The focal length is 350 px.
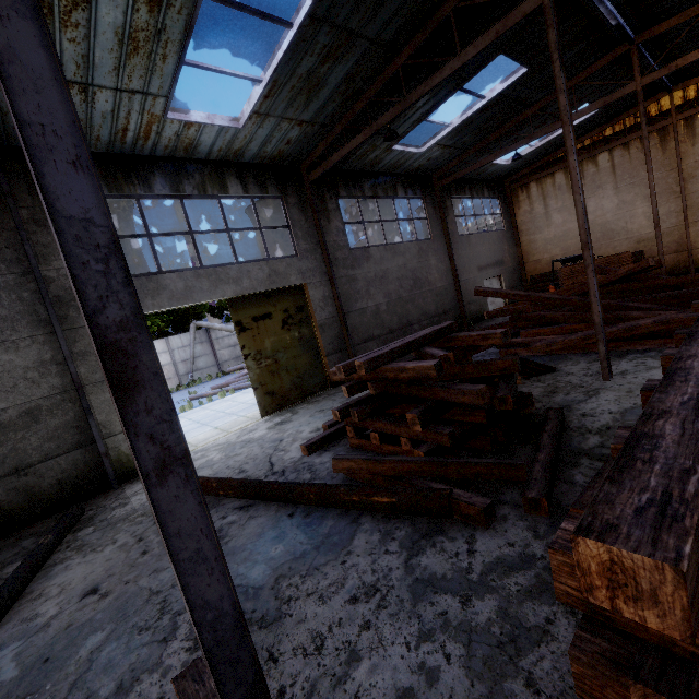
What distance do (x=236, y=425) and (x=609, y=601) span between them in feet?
37.7

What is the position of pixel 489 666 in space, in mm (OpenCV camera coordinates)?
(1045, 2364, 2604)

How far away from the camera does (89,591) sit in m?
4.69

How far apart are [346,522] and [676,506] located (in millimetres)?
4266

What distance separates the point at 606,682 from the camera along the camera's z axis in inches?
50.3

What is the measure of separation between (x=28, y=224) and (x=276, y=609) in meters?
9.21

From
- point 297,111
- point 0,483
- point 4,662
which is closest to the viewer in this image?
point 4,662

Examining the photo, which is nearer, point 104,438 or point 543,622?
point 543,622

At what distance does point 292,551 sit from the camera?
14.6 feet

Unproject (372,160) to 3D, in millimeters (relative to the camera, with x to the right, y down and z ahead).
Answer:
(920, -7425, 13695)

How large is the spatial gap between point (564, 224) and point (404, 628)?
23751 millimetres

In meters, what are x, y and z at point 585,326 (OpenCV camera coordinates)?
(6.88, -0.68, 10.17)

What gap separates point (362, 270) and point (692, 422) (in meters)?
13.0

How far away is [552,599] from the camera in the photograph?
2990 mm

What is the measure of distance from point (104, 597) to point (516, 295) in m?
11.1

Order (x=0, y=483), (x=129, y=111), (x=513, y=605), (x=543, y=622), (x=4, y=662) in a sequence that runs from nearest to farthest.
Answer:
(x=543, y=622)
(x=513, y=605)
(x=4, y=662)
(x=0, y=483)
(x=129, y=111)

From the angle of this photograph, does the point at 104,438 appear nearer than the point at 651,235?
Yes

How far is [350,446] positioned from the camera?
7.17 m

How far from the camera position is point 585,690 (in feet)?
4.43

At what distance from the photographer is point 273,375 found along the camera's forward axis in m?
11.4

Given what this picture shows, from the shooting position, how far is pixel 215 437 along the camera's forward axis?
10.7 metres

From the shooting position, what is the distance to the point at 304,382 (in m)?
12.1

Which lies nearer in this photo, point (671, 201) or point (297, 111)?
point (297, 111)
